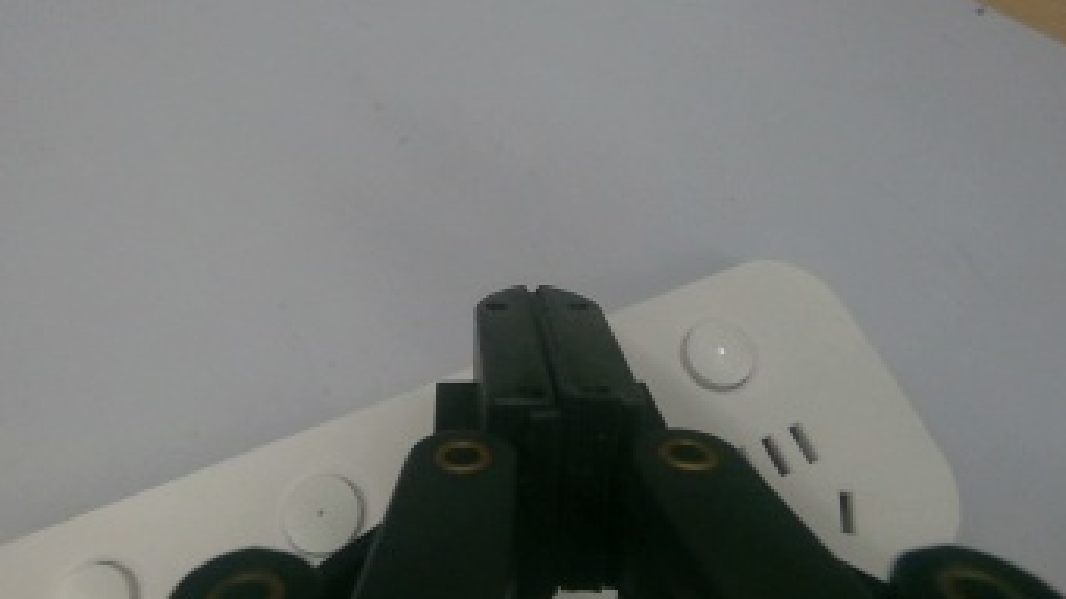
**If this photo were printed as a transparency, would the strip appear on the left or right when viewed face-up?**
right

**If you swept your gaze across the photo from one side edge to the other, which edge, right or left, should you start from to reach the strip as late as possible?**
left

